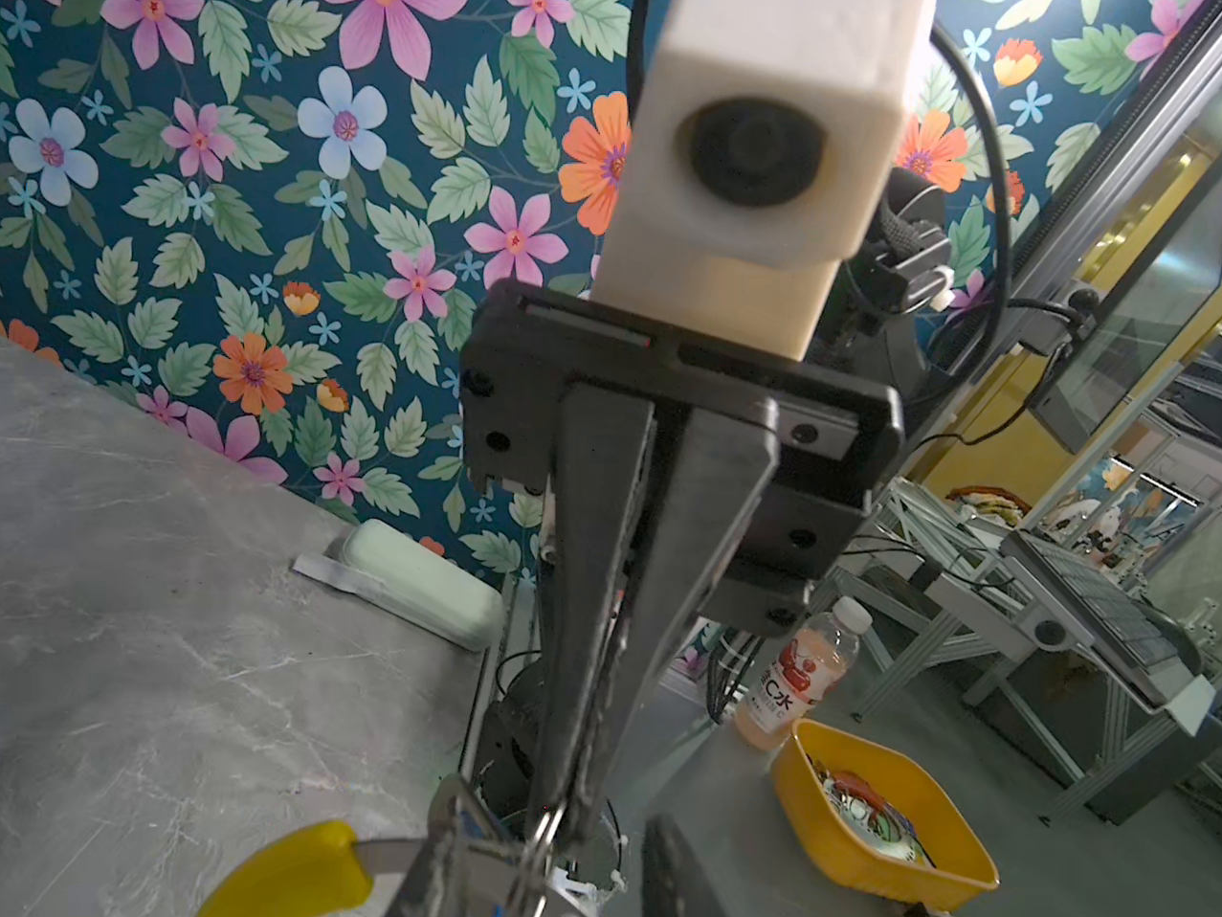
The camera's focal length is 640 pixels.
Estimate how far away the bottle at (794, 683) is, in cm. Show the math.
Real span ≈ 20.0 cm
Opposite edges: (746, 739), (862, 605)
Span in pixels = √((862 − 746)² + (739 − 605)²) = 177 px
Depth = focal length × real span ÷ span in pixels = 640 × 20.0 ÷ 177 = 72.3 cm
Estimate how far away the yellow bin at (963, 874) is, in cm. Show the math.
Real span ≈ 25.9 cm
Opposite edges: (773, 781), (995, 868)
Span in pixels = √((995 − 773)² + (868 − 781)²) = 238 px
Depth = focal length × real span ÷ span in pixels = 640 × 25.9 ÷ 238 = 69.6 cm
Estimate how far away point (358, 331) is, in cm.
70.1
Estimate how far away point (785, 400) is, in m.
0.15
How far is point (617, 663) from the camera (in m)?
0.12
